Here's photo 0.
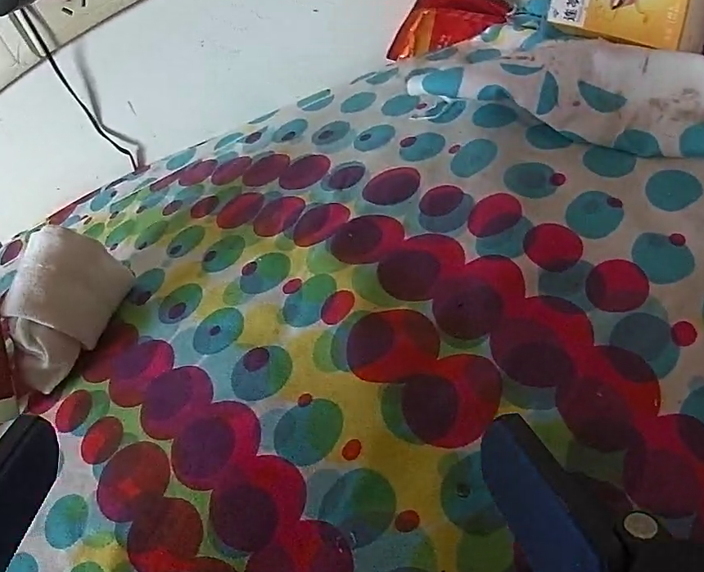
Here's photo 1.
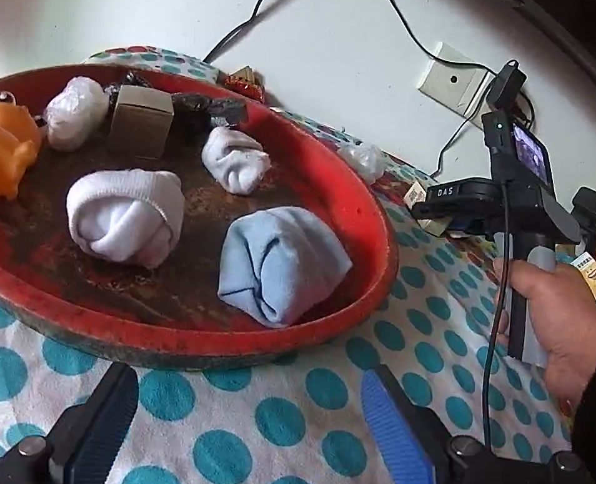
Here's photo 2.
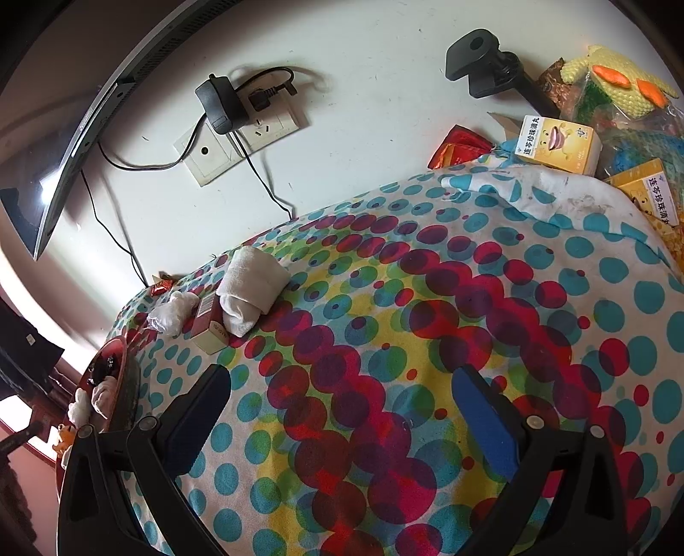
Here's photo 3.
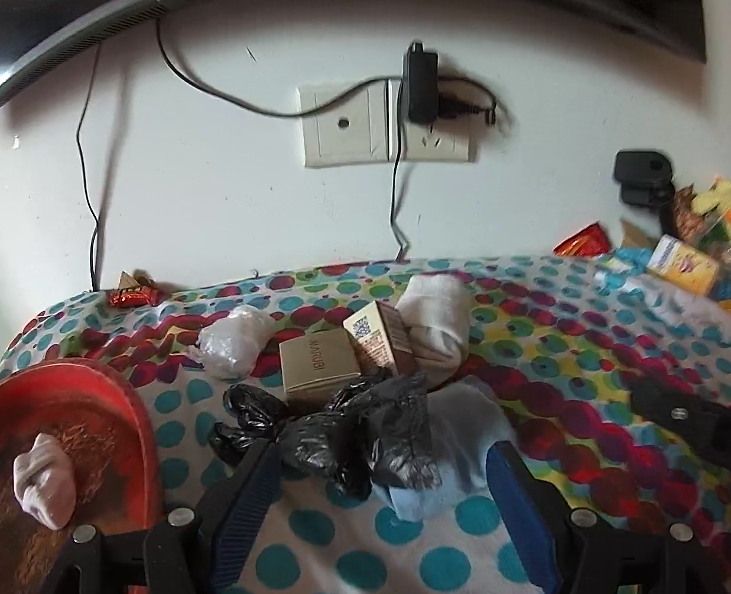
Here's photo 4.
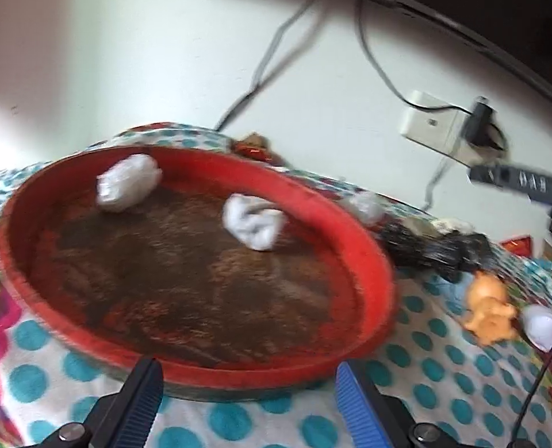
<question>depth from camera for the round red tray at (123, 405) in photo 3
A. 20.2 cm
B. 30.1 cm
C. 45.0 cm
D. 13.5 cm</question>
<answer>A</answer>
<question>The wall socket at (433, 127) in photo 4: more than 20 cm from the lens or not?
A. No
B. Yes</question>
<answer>B</answer>
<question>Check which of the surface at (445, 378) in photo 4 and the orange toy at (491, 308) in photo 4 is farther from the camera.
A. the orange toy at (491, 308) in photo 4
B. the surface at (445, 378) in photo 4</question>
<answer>A</answer>
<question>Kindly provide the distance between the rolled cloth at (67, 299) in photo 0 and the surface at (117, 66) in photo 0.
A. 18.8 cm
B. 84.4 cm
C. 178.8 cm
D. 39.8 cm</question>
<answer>A</answer>
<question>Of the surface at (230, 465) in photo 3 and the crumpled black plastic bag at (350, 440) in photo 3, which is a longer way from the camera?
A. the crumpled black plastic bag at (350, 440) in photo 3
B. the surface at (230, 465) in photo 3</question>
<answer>B</answer>
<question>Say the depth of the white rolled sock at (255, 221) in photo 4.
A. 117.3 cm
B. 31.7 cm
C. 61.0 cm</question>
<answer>B</answer>
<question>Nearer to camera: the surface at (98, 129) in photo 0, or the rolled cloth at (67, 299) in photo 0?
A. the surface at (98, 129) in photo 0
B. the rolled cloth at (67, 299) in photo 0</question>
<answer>B</answer>
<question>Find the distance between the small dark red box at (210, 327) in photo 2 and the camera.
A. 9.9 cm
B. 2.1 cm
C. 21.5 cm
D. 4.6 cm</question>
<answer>C</answer>
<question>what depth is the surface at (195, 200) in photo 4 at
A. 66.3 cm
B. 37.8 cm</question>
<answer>B</answer>
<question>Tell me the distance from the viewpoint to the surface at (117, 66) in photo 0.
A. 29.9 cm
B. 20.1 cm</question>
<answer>A</answer>
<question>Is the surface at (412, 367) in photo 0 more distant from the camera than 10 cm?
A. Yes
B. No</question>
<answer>A</answer>
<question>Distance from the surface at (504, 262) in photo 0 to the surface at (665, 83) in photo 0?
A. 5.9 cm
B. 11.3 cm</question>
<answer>B</answer>
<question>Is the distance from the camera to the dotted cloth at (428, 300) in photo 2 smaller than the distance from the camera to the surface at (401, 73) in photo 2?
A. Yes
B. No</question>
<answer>A</answer>
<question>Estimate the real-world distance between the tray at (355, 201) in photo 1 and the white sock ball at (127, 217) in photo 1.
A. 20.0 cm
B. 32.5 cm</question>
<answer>A</answer>
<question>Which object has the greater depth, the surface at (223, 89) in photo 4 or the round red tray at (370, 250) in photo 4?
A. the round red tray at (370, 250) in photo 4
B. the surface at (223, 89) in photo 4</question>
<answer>B</answer>
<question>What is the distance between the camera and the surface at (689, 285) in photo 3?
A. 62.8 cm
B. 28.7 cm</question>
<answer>B</answer>
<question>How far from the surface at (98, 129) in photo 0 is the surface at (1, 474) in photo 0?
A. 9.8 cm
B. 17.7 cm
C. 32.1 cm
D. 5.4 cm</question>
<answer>C</answer>
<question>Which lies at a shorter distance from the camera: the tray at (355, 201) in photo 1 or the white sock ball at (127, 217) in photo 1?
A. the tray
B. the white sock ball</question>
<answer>B</answer>
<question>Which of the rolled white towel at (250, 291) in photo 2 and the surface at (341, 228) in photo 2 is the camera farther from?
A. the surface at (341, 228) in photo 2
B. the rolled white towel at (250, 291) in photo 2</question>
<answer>A</answer>
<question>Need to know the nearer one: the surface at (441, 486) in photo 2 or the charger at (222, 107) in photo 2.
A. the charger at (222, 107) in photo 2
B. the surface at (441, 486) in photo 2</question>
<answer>B</answer>
